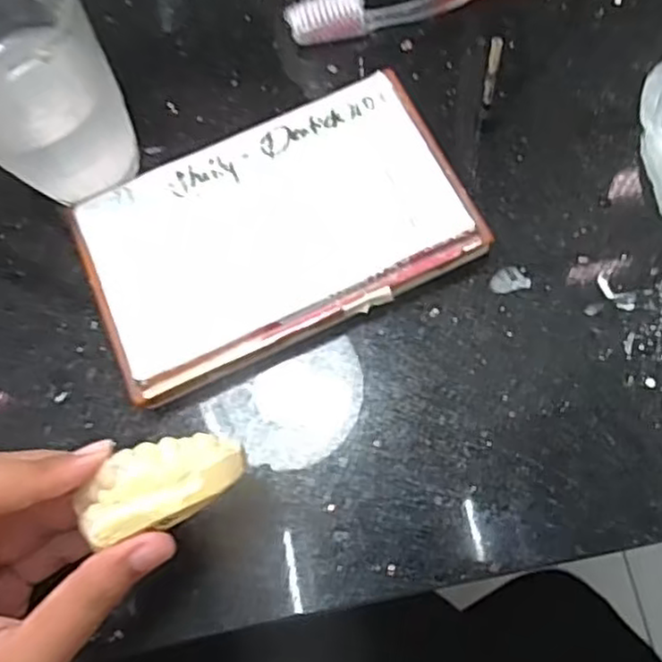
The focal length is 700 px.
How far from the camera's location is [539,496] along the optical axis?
0.847ft

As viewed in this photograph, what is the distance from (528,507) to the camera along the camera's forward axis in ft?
0.84

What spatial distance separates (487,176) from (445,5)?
0.315 ft

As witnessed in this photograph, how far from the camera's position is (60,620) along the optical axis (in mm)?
216

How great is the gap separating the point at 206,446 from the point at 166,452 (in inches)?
0.59

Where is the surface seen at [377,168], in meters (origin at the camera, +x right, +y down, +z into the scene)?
(0.020, -0.068, 0.289)

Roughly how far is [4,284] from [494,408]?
0.21 m

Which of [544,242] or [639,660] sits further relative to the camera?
[639,660]

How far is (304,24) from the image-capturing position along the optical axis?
332mm

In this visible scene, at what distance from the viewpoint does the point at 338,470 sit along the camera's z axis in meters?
0.27

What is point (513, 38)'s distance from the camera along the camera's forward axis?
330mm

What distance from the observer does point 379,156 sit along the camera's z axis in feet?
0.95

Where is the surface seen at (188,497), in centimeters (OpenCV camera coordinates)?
(-4.4, 5.1, 22.2)

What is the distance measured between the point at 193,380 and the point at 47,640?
9.8cm

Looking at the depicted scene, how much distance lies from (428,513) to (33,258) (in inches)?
7.85

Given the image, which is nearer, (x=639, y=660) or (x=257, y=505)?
(x=257, y=505)

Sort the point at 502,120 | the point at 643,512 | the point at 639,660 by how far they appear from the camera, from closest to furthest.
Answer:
1. the point at 643,512
2. the point at 502,120
3. the point at 639,660

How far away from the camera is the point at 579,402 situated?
10.54 inches

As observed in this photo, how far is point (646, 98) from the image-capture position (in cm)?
30.6

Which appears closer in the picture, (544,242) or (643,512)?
(643,512)

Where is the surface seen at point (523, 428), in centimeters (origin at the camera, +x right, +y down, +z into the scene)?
(7.4, 3.8, 26.7)

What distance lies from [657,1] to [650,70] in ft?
0.14

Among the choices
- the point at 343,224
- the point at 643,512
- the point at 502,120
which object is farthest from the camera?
the point at 502,120
